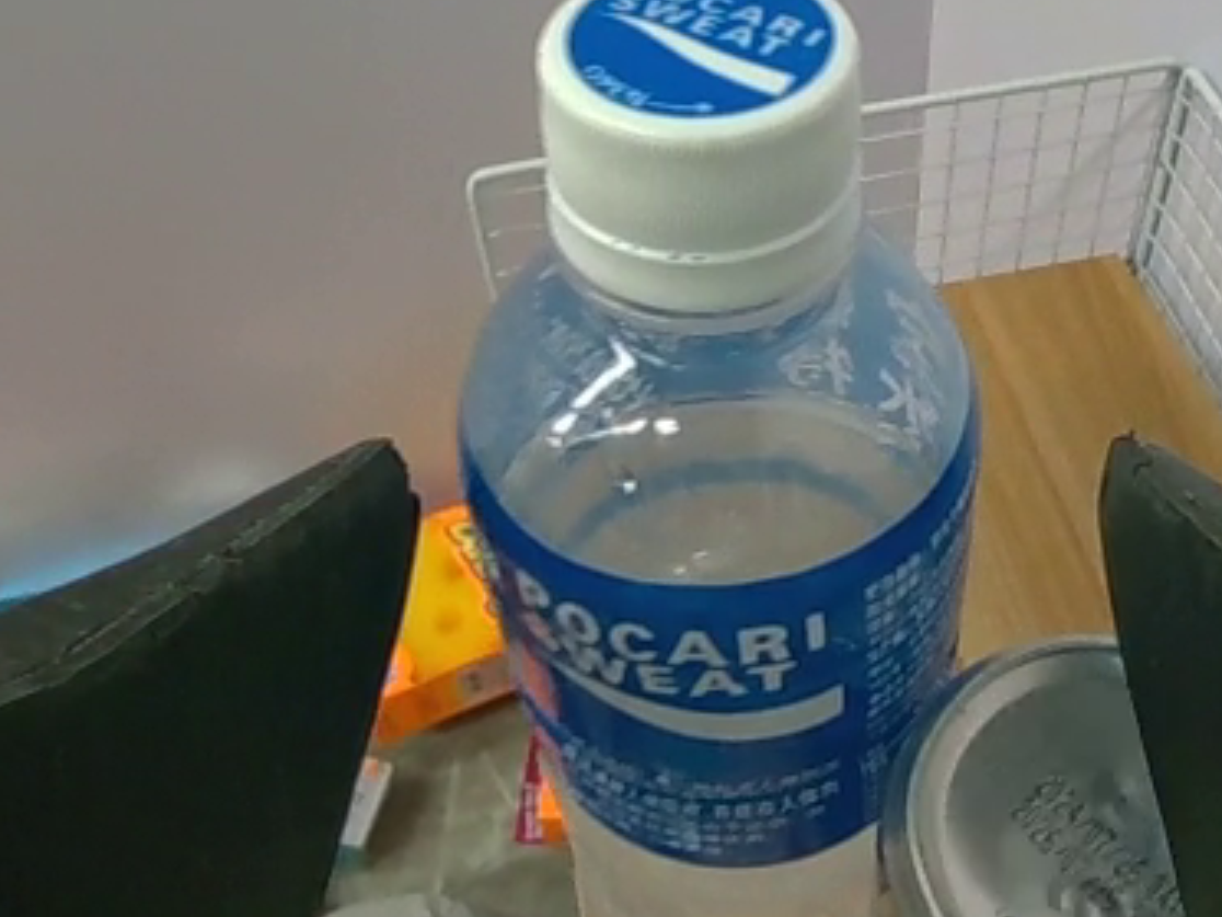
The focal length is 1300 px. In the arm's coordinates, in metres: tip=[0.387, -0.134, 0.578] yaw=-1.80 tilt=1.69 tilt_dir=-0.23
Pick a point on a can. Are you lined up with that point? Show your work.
Can: at (1069, 846)
Where the gripper would land if lowered straight down: (751, 469)
Gap right in the image ≈ 0.034 m
Gap up in the image ≈ -0.033 m
Image right, in the arm's axes = (cos(yaw), sin(yaw)) = (cos(-1.80), sin(-1.80)) = (-0.227, -0.974)
Image up, in the arm's axes = (-sin(yaw), cos(yaw)) = (0.974, -0.227)
Move = gap right * image right + gap up * image up = 0.034 * (-0.227, -0.974) + (-0.033) * (0.974, -0.227) = (-0.040, -0.026) m
Target = tip + move = (0.387, -0.134) + (-0.040, -0.026) = (0.347, -0.160) m
Distance to move = sqrt((-0.040)^2 + (-0.026)^2) = 0.048 m
Lined up (within 0.02 m)? 0.048 >= 0.02, so no
